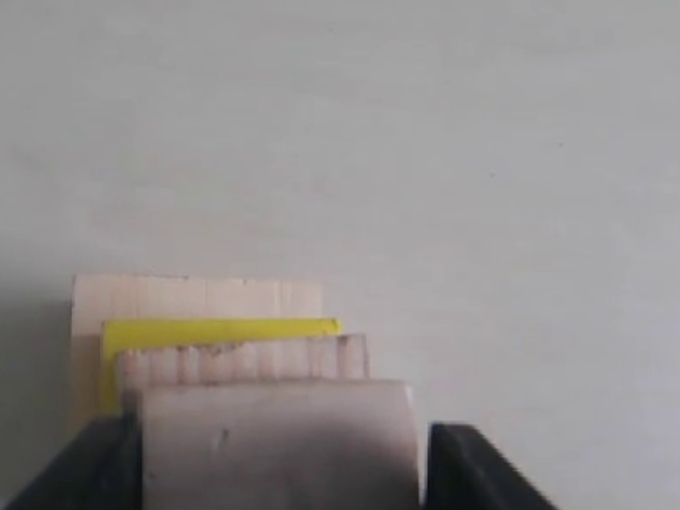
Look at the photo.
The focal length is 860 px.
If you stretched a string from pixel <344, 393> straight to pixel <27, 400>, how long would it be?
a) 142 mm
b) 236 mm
b
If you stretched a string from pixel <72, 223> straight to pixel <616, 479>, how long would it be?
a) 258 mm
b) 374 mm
a
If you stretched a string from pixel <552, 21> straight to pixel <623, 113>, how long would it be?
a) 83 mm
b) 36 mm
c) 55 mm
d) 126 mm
c
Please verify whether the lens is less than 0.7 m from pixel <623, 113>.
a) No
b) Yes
b
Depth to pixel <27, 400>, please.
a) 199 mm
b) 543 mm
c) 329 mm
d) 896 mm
c
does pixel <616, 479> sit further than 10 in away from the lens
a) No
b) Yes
b
